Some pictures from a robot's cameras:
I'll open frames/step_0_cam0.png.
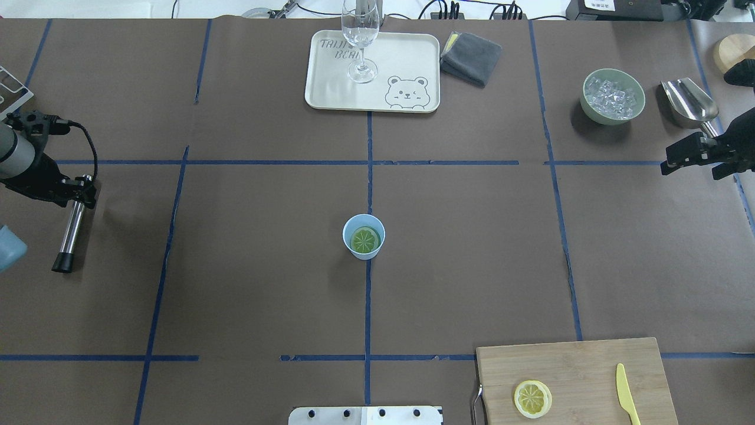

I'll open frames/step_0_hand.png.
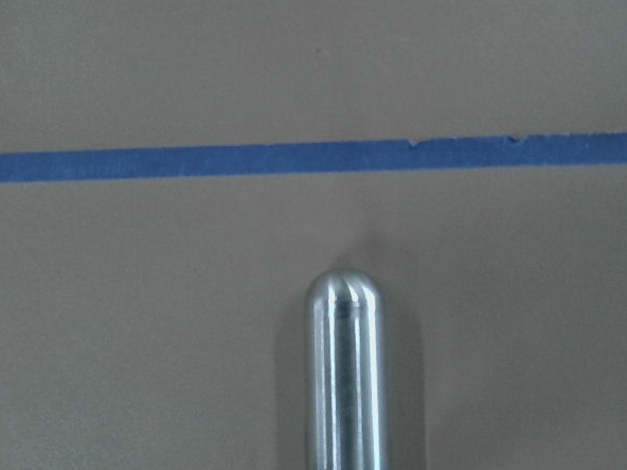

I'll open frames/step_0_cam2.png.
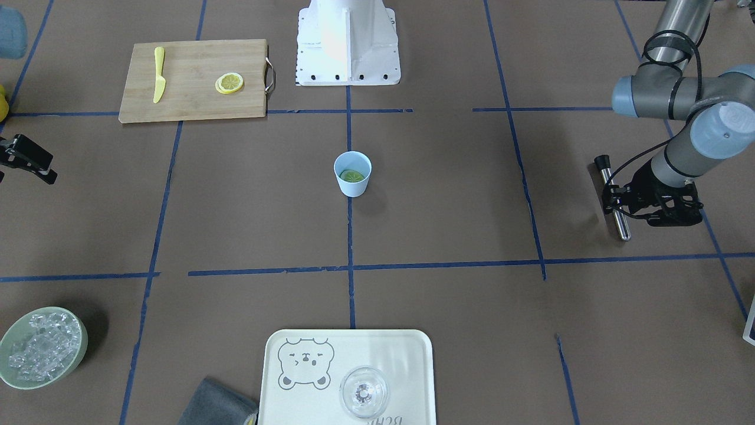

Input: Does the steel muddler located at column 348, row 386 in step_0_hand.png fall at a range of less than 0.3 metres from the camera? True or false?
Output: True.
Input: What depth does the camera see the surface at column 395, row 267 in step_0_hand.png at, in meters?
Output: 0.162
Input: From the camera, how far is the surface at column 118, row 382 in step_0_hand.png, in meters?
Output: 0.169
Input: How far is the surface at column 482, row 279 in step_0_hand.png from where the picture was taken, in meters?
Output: 0.160
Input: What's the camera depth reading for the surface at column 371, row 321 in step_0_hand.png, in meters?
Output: 0.158
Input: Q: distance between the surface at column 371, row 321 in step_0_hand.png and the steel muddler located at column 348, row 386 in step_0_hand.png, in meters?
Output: 0.022
